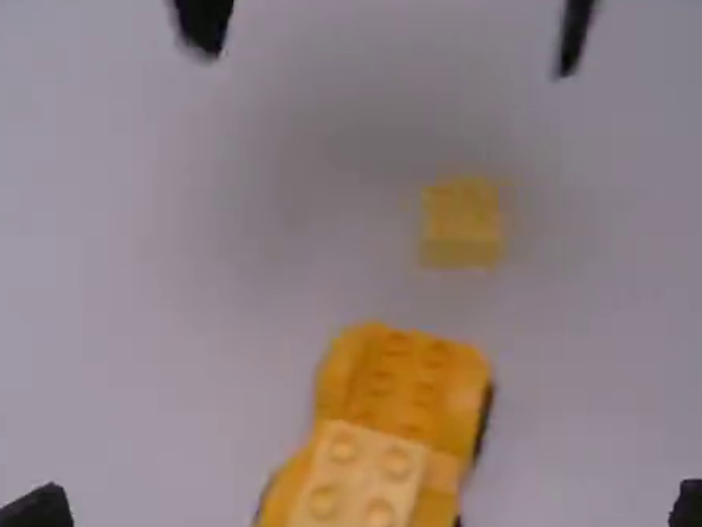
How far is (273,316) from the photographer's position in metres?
0.260

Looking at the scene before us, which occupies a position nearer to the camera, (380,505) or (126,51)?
(380,505)

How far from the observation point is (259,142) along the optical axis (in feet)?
1.082

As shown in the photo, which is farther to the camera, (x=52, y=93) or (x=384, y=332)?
(x=52, y=93)

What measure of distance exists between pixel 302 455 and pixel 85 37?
34.9 cm

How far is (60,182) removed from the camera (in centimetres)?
32.7

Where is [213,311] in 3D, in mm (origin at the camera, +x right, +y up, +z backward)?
(-59, -21, -265)

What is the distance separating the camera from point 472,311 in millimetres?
251

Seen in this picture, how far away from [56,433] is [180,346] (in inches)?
2.22

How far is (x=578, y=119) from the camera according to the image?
0.316 metres

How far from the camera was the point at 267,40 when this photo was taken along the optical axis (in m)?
0.389

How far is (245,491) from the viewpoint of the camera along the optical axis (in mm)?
214

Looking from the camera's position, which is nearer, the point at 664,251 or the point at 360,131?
the point at 664,251

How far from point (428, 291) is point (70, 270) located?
0.541 feet

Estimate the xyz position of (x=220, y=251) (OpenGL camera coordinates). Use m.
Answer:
(-0.060, 0.005, -0.286)

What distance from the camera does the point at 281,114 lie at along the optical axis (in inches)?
13.49

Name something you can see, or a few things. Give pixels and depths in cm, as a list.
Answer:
- loose block (463, 221): 25.8 cm

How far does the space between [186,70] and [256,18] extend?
6.3cm
